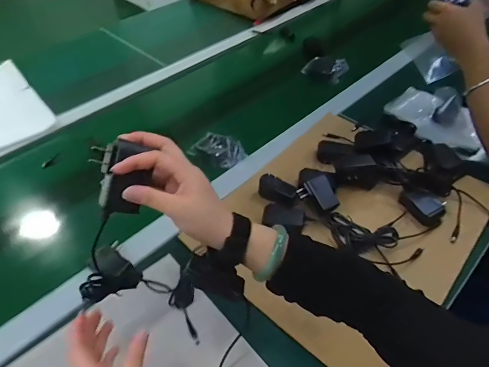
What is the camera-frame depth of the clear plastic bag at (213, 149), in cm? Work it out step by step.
Edges: (186, 151), (247, 156)
True size across the view ≈ 13.2 cm
Apparent size = √((247 - 186)² + (156 - 151)²) = 61 px
Focal length ≈ 350 px
Depth = focal length × true size / apparent size = 350 × 13.2 / 61 = 75.7 cm
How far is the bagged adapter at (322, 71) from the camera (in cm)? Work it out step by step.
Edges: (301, 71), (349, 68)
True size across the view ≈ 13.7 cm
Apparent size = √((349 - 301)² + (71 - 68)²) = 48 px
Depth = focal length × true size / apparent size = 350 × 13.7 / 48 = 99.9 cm
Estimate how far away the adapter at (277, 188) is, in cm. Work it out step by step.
Edges: (259, 181), (297, 199)
True size across the view ≈ 7.9 cm
Apparent size = √((297 - 259)² + (199 - 181)²) = 42 px
Depth = focal length × true size / apparent size = 350 × 7.9 / 42 = 65.8 cm
